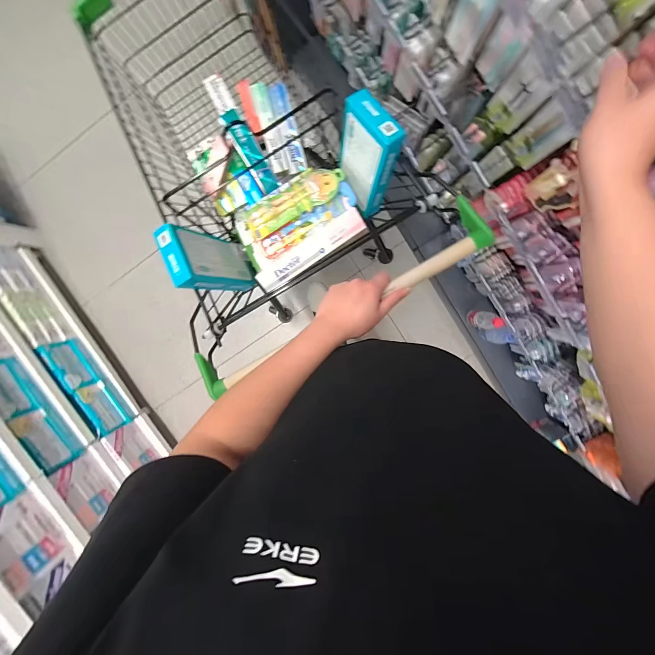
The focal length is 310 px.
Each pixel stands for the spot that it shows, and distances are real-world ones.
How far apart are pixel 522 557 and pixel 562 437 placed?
95.5 centimetres

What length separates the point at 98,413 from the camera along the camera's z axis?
119.6 centimetres

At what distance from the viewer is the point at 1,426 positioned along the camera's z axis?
94.1cm

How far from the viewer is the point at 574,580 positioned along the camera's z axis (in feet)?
1.060

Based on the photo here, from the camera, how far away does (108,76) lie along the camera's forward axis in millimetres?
653

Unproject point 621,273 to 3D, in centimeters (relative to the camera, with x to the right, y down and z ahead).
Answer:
(27.9, -5.1, 29.4)

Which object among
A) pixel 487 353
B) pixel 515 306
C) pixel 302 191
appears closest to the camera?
pixel 302 191

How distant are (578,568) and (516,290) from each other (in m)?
0.805

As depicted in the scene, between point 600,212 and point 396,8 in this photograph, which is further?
point 396,8

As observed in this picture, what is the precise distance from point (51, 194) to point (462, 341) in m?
1.937

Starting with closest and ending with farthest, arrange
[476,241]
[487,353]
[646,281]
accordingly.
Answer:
[646,281]
[476,241]
[487,353]

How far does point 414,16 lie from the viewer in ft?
2.191

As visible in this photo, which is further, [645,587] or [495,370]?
[495,370]

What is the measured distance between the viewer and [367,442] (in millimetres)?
469

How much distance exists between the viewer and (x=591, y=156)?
1.002ft

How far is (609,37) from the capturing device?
42.7 centimetres

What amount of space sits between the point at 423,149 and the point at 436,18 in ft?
1.181

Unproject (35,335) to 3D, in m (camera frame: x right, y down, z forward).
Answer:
(-1.099, 0.029, 1.168)

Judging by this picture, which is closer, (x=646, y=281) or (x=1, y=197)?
(x=646, y=281)

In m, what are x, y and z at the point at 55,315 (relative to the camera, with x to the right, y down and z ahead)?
(-1.113, -0.050, 1.268)

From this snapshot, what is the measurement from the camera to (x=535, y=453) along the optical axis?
37.7 centimetres

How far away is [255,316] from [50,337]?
780mm

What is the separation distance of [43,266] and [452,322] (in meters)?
1.749
